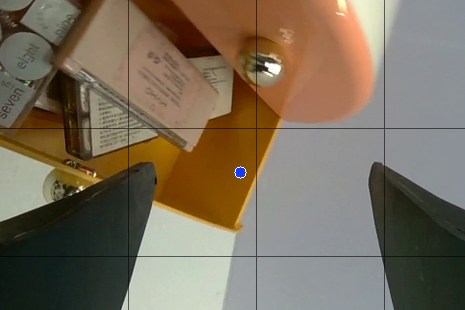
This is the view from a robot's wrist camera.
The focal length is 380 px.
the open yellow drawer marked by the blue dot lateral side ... left
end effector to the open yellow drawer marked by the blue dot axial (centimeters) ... 6.6
